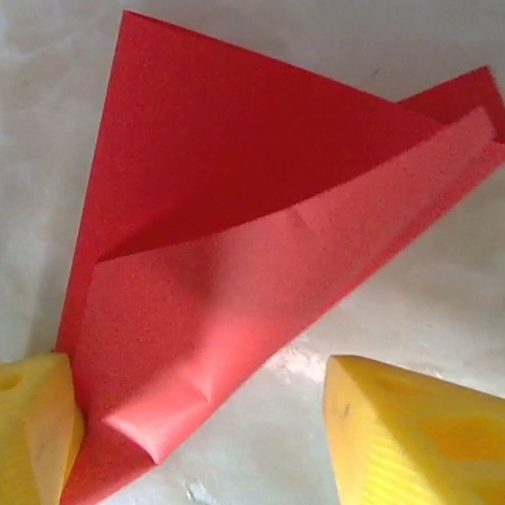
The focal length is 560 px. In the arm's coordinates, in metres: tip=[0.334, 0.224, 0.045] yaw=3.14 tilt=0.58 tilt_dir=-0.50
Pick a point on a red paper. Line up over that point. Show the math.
Red paper: pixel (256, 182)
Going straight down, the gripper lands at: (269, 315)
Offset right in the image ≈ -0.004 m
Offset up in the image ≈ 0.028 m
Image right, in the arm's axes = (cos(yaw), sin(yaw)) = (cos(3.14), sin(3.14)) = (-1.000, 0.002)
Image up, in the arm's axes = (-sin(yaw), cos(yaw)) = (-0.002, -1.000)
Move = offset right × image right + offset up × image up = -0.004 × (-1.000, 0.002) + 0.028 × (-0.002, -1.000) = (0.004, -0.028) m
Target = tip + move = (0.334, 0.224) + (0.004, -0.028) = (0.338, 0.196) m
Length of the move = √(0.004² + (-0.028)²) = 0.028 m
Already lined up (within 0.02 m)? 0.028 ≥ 0.02, so no
